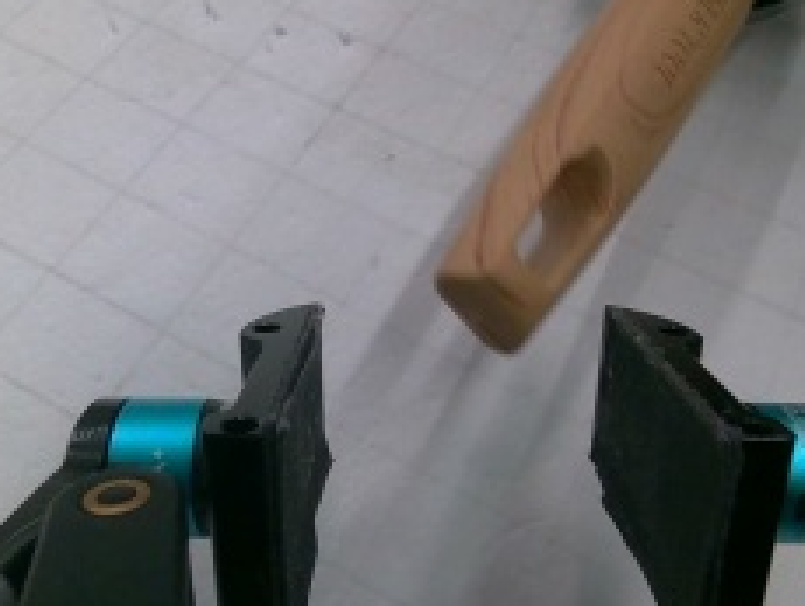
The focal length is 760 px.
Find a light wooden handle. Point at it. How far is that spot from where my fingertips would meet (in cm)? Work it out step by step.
Where the fingertips would meet: pixel (454, 382), depth ≈ 11.4 cm
Light wooden handle: pixel (621, 92), depth ≈ 10.3 cm
Forward = object depth − fingertip depth = 10.3 − 11.4 = -1.1 cm
Right of the fingertips ≈ 2.2 cm
Down from the fingertips ≈ -4.0 cm
Straight-line distance = √(forward² + right² + down²) = √((-1.1)² + 2.2² + (-4.0)²) = 4.7 cm
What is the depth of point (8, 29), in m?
0.16
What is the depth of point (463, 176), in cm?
14.9
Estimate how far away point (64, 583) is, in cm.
5.5
